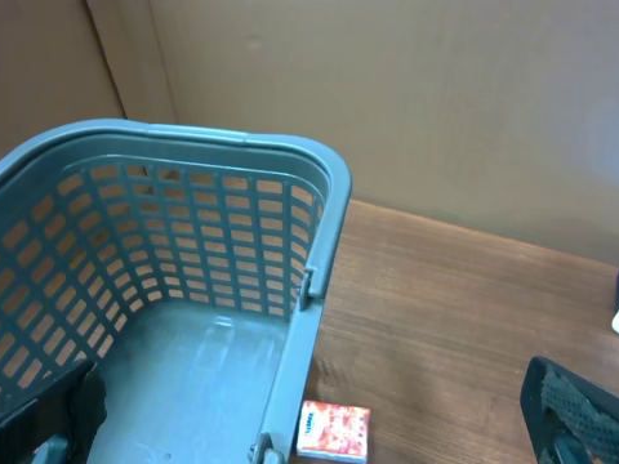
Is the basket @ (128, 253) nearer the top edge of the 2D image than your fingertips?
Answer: Yes.
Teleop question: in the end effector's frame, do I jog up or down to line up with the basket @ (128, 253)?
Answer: Down.
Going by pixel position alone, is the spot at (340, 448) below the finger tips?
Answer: Yes.
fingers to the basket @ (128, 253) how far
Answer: About 447 millimeters.
